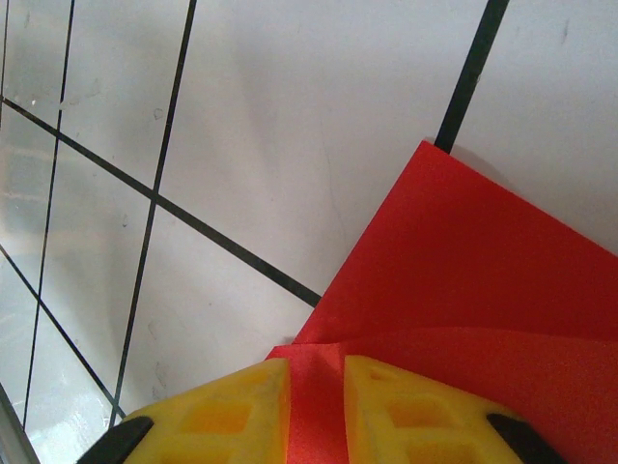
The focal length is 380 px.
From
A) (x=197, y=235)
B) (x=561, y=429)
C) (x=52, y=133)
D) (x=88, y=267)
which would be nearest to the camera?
(x=561, y=429)

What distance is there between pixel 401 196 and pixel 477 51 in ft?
0.10

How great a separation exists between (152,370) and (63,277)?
0.09 metres

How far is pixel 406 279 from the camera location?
0.08 metres

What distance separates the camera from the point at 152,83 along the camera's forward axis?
145 millimetres

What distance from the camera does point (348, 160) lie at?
9.3 cm

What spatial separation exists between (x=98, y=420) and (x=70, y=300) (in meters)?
0.06

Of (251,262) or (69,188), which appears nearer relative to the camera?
(251,262)

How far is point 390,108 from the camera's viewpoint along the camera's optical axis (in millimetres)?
86

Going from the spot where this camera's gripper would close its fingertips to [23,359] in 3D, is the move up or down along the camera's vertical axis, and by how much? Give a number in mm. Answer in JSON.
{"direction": "down", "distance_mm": 47}

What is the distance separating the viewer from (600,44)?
0.06 meters

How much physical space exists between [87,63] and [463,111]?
177mm

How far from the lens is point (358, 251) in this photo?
89 mm

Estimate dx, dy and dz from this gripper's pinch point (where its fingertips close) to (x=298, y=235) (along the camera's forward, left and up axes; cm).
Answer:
(1.1, 0.5, 3.5)

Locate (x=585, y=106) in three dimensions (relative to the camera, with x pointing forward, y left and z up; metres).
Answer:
(0.065, -0.047, 0.022)

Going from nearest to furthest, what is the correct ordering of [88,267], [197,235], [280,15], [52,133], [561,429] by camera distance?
[561,429]
[280,15]
[197,235]
[88,267]
[52,133]

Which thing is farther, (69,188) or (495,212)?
(69,188)

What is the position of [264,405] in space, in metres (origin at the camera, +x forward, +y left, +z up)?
(0.068, 0.008, -0.030)

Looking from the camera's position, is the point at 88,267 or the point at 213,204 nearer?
the point at 213,204

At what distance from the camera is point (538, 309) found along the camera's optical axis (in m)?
0.07

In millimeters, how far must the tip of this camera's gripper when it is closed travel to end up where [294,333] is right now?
16

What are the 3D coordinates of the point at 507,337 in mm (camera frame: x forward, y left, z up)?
(70, -37, -19)

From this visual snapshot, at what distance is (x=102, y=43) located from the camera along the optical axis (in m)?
0.17

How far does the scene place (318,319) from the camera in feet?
0.32

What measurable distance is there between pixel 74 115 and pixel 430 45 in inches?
7.03

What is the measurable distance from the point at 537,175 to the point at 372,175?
34 mm

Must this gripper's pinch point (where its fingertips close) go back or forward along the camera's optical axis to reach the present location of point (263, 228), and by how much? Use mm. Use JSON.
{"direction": "forward", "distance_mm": 19}
